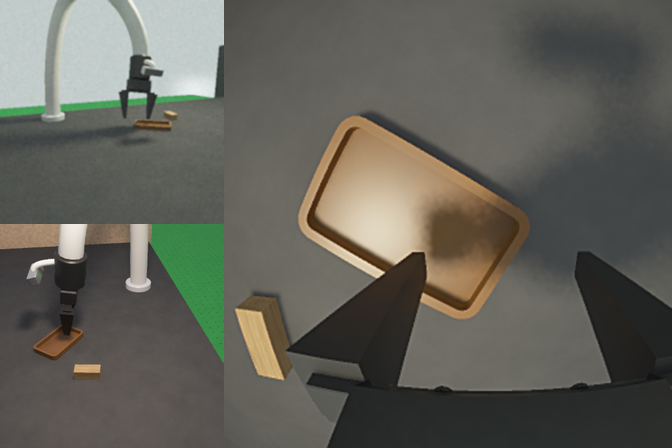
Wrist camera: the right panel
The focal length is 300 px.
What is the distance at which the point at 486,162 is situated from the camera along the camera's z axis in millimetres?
173

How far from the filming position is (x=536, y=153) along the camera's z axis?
17.1 centimetres

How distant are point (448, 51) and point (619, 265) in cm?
18.6

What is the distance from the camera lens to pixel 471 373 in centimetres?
20.5

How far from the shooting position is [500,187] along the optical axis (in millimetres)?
176

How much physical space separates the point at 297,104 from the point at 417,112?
8.2 cm

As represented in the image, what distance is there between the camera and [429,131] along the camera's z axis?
0.557 ft

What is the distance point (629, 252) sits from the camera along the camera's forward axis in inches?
7.19

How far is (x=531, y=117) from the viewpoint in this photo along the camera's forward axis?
0.166 metres

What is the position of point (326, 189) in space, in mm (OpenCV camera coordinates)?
(-76, -22, 175)

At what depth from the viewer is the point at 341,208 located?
0.582 feet

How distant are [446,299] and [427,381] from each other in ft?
0.258

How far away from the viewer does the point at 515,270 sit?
7.35 inches

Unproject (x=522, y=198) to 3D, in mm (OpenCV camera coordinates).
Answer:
(45, -16, 177)

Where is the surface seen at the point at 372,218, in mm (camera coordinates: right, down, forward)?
(-46, -3, 178)

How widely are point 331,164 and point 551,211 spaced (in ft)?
0.453
